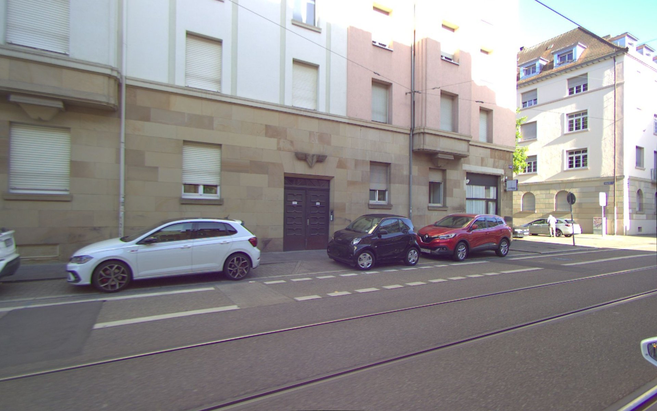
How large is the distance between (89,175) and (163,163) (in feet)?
6.47

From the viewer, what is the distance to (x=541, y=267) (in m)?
9.86

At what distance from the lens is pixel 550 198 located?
3220cm

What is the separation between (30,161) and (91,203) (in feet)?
5.84

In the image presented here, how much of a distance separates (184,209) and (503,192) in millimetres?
17315

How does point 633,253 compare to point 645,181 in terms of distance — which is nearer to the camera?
point 633,253

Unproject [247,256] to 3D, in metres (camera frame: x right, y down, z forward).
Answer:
(-2.10, 1.15, 8.45)

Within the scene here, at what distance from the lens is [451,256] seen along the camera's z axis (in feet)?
38.7

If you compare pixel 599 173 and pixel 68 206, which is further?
pixel 599 173

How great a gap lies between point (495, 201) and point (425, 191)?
19.1 ft

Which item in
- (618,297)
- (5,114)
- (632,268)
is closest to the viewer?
(618,297)

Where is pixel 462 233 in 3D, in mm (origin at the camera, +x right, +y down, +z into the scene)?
(4662, 862, 11976)

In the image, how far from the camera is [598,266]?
9.86 meters

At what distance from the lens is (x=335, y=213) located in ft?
45.6

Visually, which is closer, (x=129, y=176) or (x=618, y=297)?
(x=618, y=297)

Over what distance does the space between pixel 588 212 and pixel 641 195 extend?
17.2 ft

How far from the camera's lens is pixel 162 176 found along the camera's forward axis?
1072 cm

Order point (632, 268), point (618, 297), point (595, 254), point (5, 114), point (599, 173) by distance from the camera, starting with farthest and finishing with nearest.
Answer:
point (599, 173)
point (595, 254)
point (632, 268)
point (5, 114)
point (618, 297)

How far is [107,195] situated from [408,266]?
30.1 feet

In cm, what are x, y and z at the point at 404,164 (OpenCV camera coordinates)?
(343, -196, 1580)

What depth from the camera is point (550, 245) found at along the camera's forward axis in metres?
16.5

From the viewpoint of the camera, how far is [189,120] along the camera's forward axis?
11098 millimetres

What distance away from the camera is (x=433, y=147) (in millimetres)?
15958
